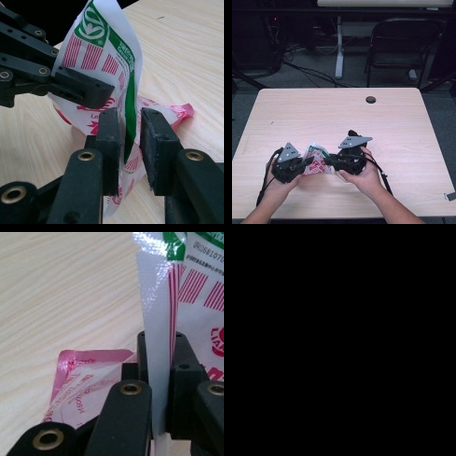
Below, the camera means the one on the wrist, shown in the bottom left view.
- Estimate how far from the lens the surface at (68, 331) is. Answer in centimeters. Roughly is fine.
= 25
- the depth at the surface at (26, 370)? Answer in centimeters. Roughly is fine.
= 22
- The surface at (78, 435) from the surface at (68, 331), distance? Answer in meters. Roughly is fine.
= 0.19
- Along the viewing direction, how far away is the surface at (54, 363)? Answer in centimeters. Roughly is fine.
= 23
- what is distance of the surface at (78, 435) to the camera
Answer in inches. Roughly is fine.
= 3
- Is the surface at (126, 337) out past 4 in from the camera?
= yes
